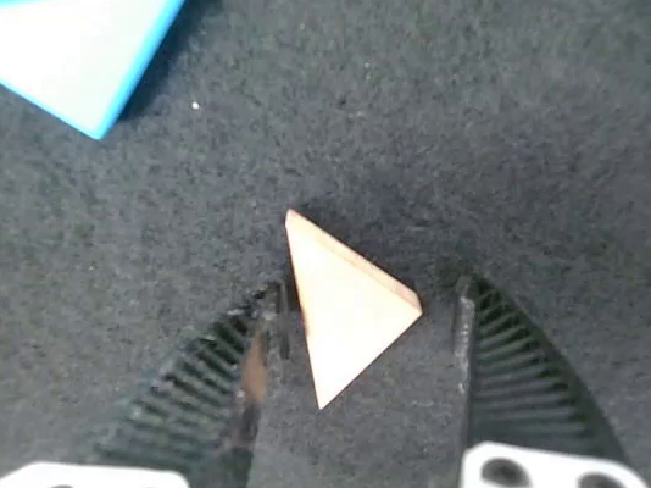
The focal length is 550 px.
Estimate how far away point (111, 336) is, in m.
0.129
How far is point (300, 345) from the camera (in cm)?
13.2
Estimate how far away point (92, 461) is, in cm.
8.1
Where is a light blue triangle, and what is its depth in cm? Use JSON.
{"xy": [71, 44], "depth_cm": 9.4}
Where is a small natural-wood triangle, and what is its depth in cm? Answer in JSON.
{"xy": [343, 305], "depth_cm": 12.1}
